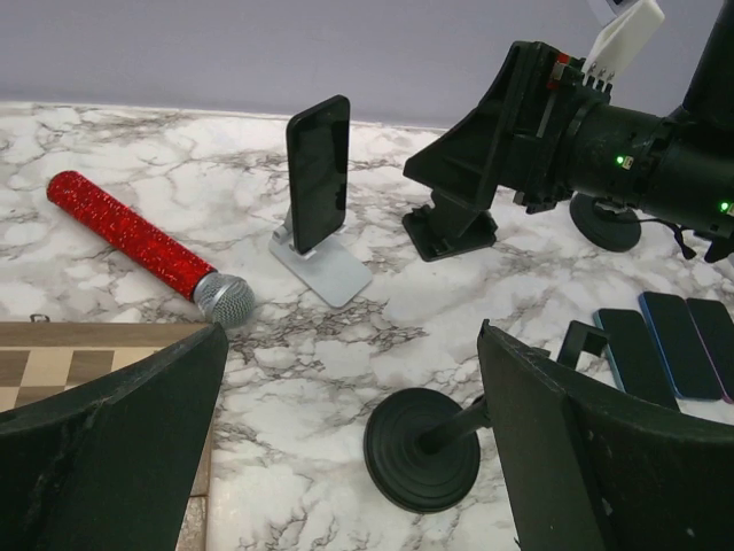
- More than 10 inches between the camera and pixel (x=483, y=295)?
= Yes.
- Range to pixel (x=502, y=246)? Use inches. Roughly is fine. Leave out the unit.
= 23
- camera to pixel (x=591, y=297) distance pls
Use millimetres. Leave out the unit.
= 587
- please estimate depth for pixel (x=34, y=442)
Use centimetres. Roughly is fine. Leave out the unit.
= 7
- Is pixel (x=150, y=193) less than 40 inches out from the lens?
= Yes.
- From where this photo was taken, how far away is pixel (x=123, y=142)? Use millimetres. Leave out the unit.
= 521
